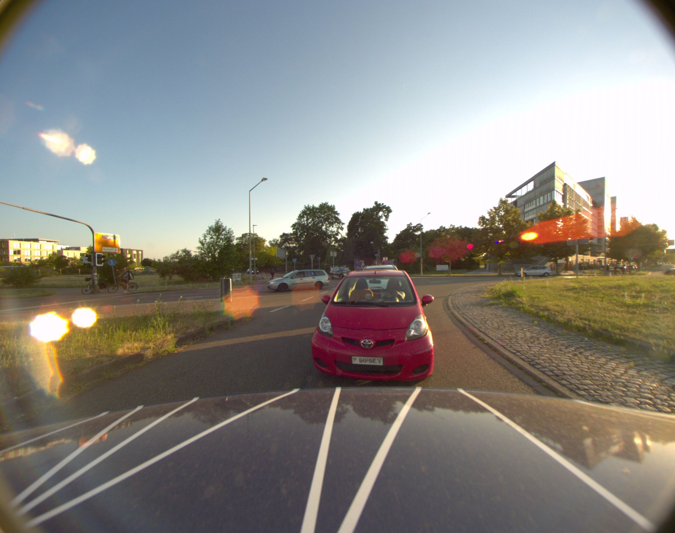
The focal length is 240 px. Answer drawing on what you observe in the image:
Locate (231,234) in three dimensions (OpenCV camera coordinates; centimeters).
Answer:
(-1349, -432, 2974)

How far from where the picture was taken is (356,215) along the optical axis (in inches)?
2162

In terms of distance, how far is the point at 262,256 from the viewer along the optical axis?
3021 inches

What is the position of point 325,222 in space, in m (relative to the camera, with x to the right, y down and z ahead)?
(-3.96, -14.05, 72.27)

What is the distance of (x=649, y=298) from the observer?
8.30 m

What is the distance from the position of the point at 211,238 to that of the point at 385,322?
3030 cm

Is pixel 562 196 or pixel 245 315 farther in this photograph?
pixel 562 196

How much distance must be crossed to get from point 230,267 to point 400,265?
128 ft

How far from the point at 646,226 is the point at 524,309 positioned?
239 ft

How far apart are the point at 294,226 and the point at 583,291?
65.7 meters

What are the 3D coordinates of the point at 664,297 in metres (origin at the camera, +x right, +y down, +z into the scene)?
(11.43, 1.01, 8.32)

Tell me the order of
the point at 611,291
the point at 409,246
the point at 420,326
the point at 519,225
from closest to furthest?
1. the point at 420,326
2. the point at 611,291
3. the point at 519,225
4. the point at 409,246

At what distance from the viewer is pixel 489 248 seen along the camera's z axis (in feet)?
148

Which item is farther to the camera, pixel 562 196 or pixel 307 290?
pixel 562 196

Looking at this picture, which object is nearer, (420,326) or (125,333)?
(420,326)

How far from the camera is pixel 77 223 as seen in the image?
55.2 ft

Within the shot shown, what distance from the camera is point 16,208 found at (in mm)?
13588

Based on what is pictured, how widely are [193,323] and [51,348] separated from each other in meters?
2.44

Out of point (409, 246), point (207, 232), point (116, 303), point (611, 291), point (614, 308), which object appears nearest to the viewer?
point (614, 308)

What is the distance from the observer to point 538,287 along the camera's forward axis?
40.9 ft

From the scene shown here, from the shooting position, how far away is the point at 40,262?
7689 cm

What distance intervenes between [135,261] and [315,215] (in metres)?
42.4

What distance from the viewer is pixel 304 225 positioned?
64.6m
